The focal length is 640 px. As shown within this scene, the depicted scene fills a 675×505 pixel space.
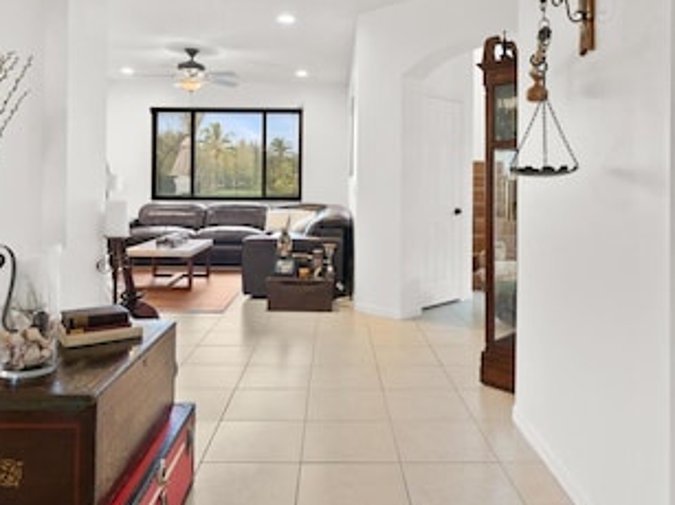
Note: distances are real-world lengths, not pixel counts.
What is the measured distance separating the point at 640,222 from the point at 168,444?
1.76 m

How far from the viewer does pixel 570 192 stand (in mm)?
2598

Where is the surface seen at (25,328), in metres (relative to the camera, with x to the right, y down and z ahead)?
(-0.89, 0.21, 1.87)

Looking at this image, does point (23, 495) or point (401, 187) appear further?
point (401, 187)

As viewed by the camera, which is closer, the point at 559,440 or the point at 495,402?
the point at 559,440

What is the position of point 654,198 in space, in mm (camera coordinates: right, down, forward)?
(958, -169, 1916)

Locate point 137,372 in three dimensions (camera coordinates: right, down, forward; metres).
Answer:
(-0.64, 0.37, 2.11)

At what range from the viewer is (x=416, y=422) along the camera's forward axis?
11.2 ft

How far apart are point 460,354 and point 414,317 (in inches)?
49.3

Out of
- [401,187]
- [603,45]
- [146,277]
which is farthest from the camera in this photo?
[146,277]

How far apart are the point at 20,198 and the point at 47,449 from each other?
114 centimetres

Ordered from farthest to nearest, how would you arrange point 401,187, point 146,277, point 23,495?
point 146,277
point 401,187
point 23,495

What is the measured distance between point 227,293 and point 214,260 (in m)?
1.86

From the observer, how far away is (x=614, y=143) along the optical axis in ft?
7.16

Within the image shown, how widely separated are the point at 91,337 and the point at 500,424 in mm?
2147

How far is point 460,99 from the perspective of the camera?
6.51 meters

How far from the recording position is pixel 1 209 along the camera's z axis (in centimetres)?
231

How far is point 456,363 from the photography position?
4479 millimetres

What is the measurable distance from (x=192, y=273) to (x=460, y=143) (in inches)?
150

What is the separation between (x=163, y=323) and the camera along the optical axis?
2481mm

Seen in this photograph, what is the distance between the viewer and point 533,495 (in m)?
2.67

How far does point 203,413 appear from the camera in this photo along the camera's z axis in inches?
138

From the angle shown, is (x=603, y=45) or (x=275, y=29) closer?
(x=603, y=45)
